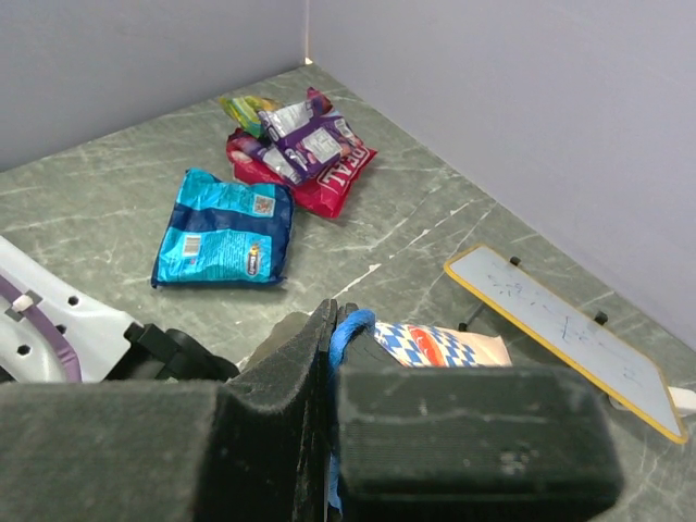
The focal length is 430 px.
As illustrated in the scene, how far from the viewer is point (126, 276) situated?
0.593 m

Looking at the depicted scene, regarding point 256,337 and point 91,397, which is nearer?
point 91,397

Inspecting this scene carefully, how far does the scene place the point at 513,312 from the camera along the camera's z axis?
0.481m

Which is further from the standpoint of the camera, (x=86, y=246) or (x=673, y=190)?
(x=86, y=246)

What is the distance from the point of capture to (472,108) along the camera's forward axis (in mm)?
730

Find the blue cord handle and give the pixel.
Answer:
(350, 324)

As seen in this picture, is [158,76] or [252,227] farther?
[158,76]

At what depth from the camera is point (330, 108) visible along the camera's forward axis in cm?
70.4

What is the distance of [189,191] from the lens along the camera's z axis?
0.601 meters

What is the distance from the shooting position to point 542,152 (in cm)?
67.5

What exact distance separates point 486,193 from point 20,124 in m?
0.790

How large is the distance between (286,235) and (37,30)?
18.32 inches

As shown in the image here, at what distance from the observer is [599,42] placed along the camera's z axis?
1.780 ft

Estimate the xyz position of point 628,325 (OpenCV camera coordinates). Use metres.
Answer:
(0.419, 0.104, 0.652)

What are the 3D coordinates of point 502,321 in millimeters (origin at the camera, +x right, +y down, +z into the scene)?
(216, 93, 628)

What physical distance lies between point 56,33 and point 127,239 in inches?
12.80

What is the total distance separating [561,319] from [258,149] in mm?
514

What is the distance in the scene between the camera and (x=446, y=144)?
2.656ft
